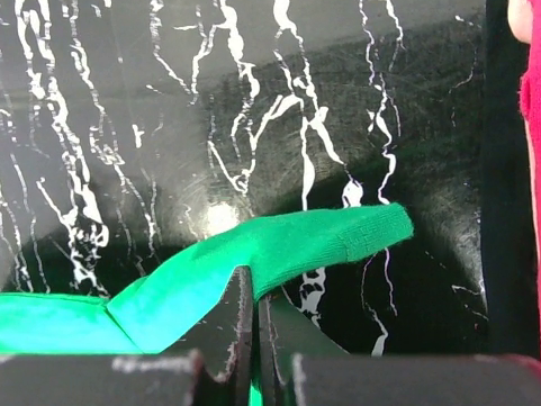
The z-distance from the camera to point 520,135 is 196 millimetres.
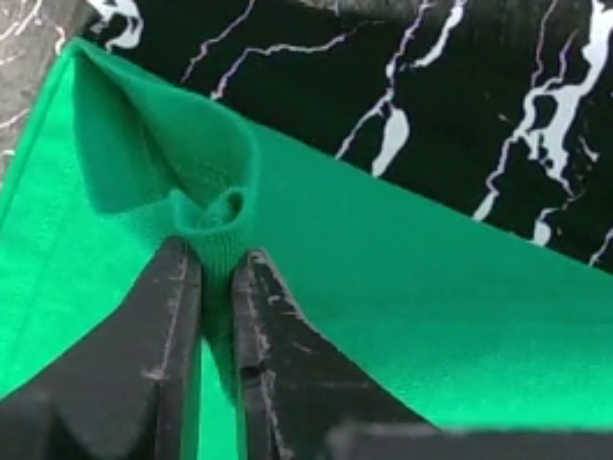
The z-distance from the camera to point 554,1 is 304 millimetres.
